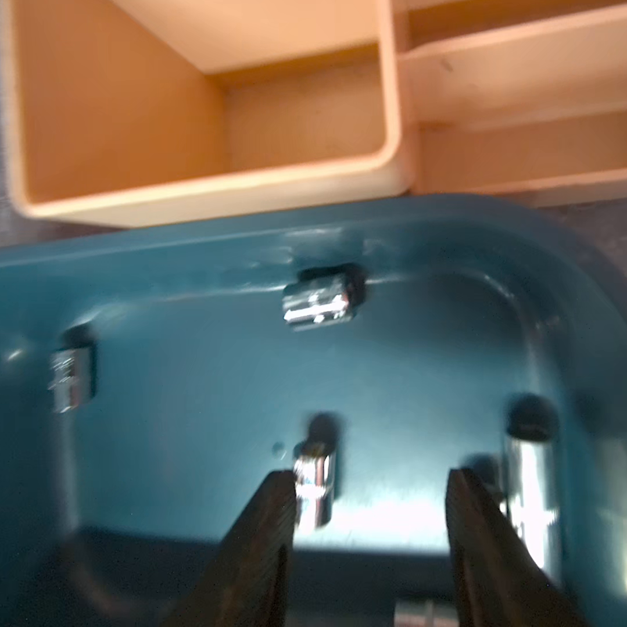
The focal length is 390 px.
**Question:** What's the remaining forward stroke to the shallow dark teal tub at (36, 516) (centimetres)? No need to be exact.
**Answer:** 5 cm

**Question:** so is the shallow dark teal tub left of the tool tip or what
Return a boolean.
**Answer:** true

